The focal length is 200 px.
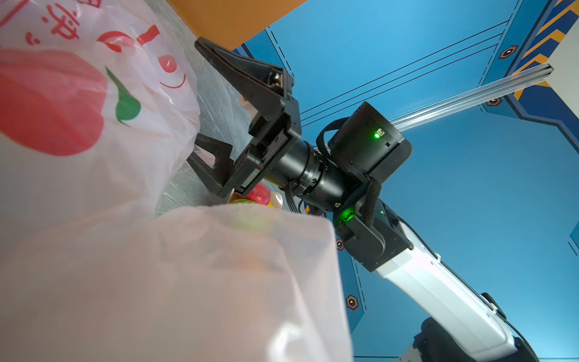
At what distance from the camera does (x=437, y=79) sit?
71.0 cm

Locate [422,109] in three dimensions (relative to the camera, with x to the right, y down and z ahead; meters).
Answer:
(0.580, -0.264, 0.834)

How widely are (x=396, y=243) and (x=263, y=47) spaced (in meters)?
0.546

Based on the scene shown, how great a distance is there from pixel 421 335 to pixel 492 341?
10.9 cm

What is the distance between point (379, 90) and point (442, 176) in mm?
389

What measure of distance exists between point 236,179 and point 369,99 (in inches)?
28.50

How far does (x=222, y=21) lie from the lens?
0.486m

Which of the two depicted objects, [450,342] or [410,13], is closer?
[450,342]

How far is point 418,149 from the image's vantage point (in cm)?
83.0

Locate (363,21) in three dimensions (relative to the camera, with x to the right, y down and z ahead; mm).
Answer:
(211, -378, 525)

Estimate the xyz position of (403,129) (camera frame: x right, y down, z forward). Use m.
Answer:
(0.524, -0.193, 0.871)

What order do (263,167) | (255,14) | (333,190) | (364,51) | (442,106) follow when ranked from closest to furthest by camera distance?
(263,167) → (333,190) → (255,14) → (364,51) → (442,106)

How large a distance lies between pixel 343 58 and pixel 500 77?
0.615 metres

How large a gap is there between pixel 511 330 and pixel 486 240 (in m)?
0.564

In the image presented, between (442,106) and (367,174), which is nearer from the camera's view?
(367,174)

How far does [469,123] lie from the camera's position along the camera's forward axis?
0.779m

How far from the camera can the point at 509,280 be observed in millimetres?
606

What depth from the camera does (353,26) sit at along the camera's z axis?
534 mm

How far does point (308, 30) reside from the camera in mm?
528

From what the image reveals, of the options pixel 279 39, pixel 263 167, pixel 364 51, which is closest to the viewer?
pixel 263 167

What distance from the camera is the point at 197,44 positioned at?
0.157 meters

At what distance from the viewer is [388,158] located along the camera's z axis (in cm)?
20.0

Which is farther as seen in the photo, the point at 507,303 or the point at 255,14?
the point at 507,303
